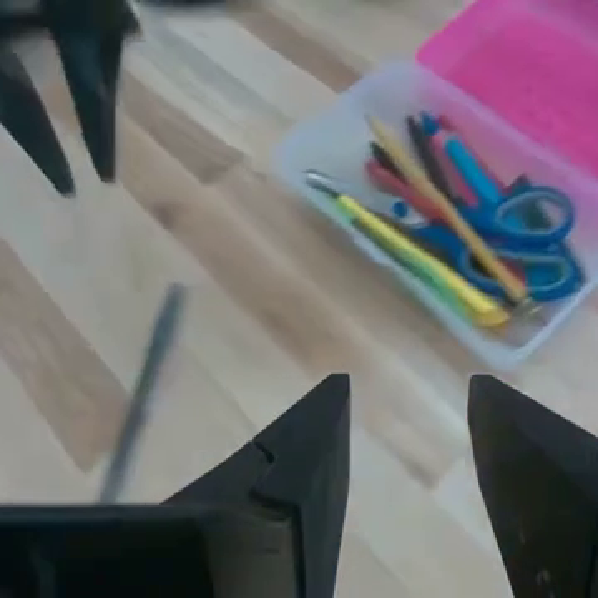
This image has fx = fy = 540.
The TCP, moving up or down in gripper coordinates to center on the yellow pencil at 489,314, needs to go 6.4cm down.
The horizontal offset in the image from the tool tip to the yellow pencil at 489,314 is 6.6cm right.
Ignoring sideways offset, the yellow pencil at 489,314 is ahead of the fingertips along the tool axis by 20.3cm.
